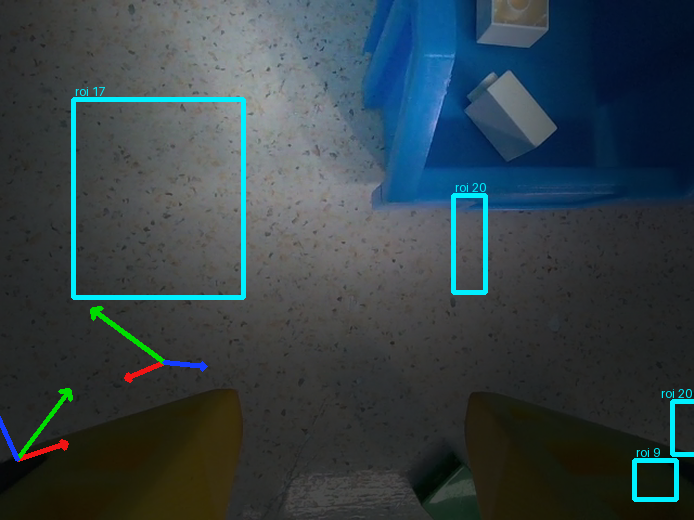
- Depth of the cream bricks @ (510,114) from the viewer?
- 20.8 centimetres
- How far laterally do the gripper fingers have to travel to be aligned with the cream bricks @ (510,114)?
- right: 7.7 centimetres
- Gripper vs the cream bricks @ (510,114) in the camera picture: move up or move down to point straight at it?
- up
